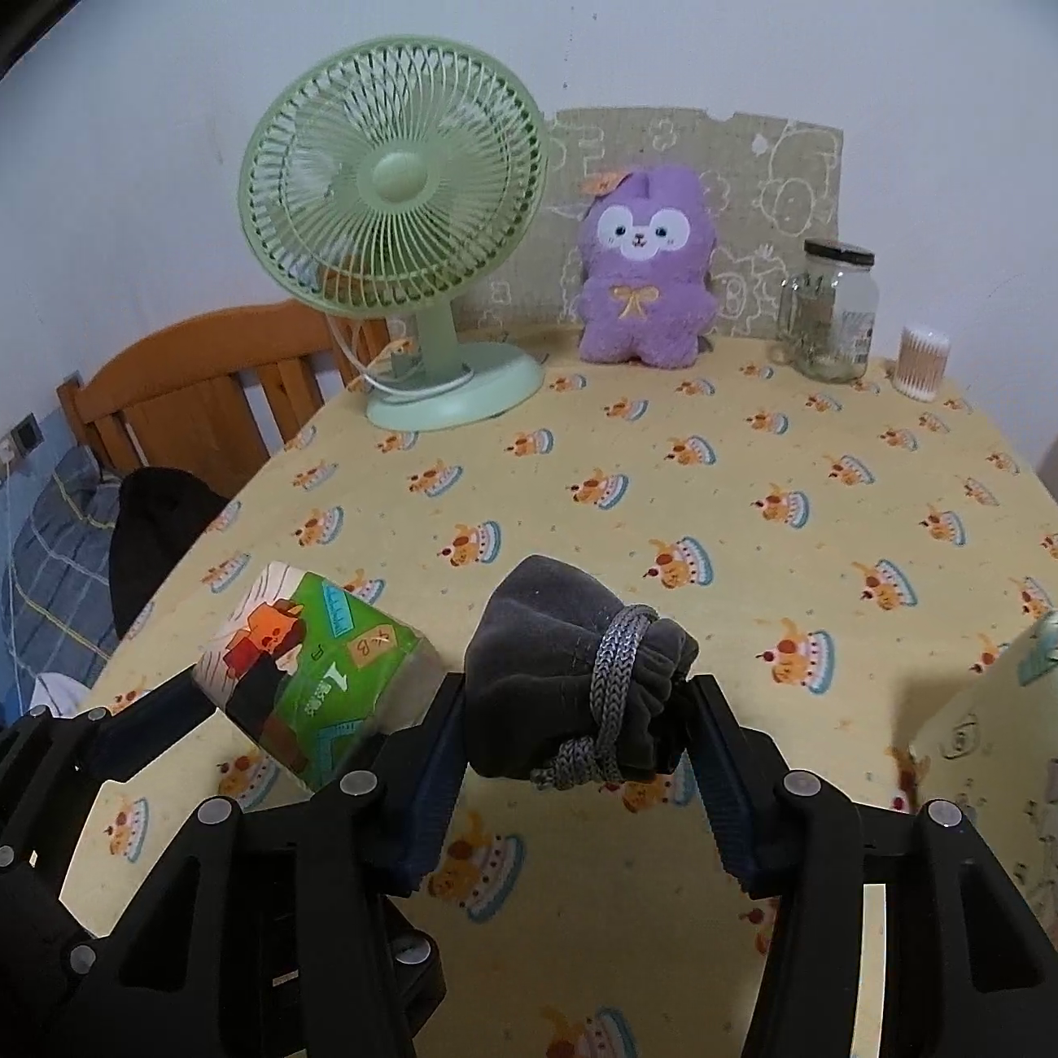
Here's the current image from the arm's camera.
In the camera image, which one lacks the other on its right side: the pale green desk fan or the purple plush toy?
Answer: the purple plush toy
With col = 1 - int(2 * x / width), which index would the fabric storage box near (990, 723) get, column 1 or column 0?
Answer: column 0
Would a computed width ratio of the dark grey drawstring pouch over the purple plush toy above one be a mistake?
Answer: yes
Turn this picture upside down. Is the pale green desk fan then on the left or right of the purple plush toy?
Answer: right
